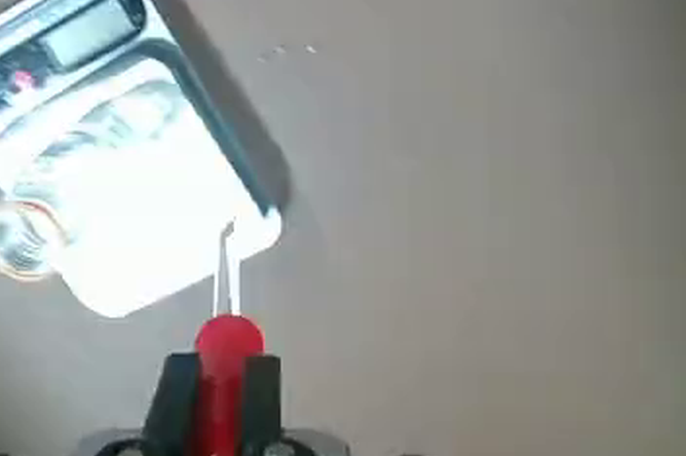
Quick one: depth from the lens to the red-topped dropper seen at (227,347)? The scene depth at the red-topped dropper seen at (227,347) is 16 centimeters.
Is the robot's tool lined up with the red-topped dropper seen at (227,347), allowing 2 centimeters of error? yes
